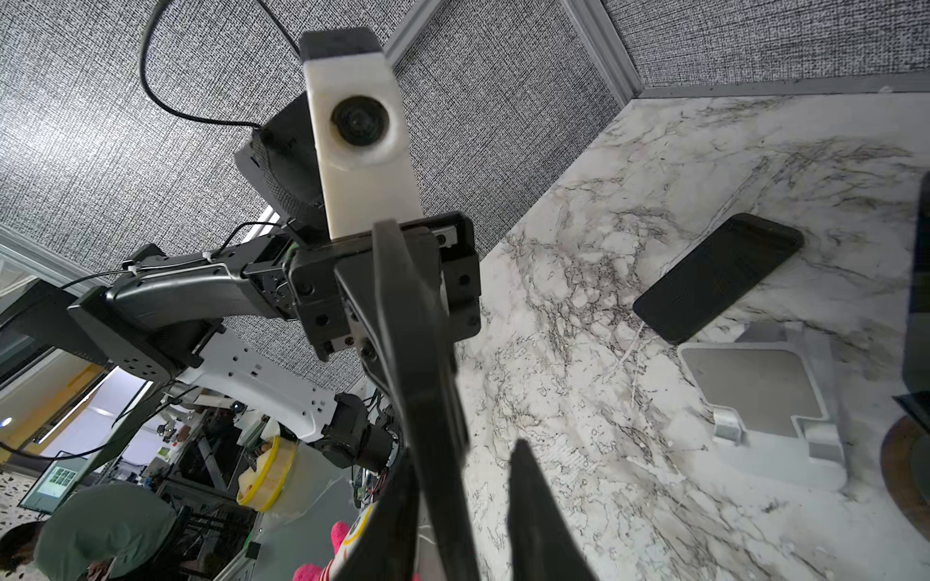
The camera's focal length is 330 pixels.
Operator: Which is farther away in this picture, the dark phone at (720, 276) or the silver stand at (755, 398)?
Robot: the dark phone
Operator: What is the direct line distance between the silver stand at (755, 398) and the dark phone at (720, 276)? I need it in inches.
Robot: 5.7 inches
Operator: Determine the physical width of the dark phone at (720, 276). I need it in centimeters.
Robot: 7.1 centimeters
